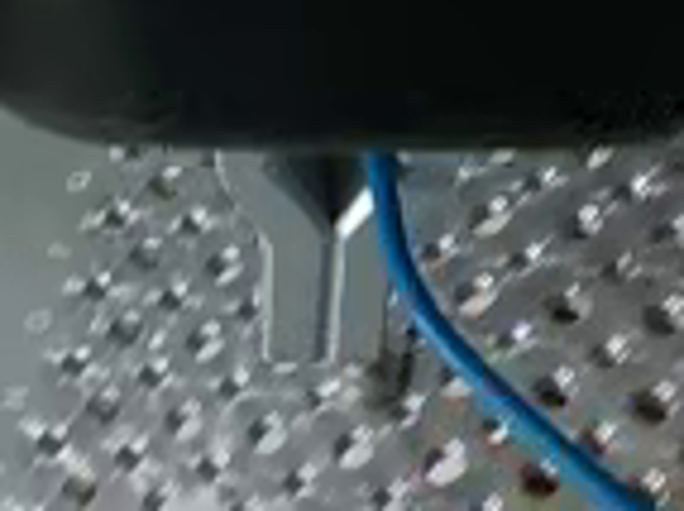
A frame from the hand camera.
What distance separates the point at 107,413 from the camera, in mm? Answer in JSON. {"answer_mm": 332}
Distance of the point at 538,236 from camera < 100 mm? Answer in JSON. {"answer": false}
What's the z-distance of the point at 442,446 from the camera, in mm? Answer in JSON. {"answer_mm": 313}
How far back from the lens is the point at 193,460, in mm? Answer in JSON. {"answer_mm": 323}
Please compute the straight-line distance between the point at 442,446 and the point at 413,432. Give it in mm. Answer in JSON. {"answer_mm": 7}
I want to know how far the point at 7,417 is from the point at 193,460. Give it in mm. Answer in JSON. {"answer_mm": 48}
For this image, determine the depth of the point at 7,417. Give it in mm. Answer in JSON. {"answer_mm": 336}
